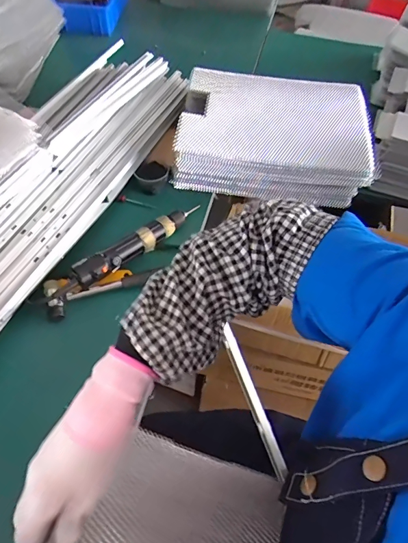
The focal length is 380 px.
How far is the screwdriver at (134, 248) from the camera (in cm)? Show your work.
Opposite edges: (53, 294), (198, 208)
Actual size across the view: about 28.1 cm
Size in pixels = sqrt((198 - 53)^2 + (294 - 208)^2) = 169 px
Depth = focal length * actual size / size in pixels = 380 * 28.1 / 169 = 63.2 cm
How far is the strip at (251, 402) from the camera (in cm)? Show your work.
Opposite edges: (224, 327), (284, 478)
Actual size across the view: about 21.0 cm
Size in pixels = sqrt((284 - 224)^2 + (478 - 327)^2) = 162 px
Depth = focal length * actual size / size in pixels = 380 * 21.0 / 162 = 49.3 cm
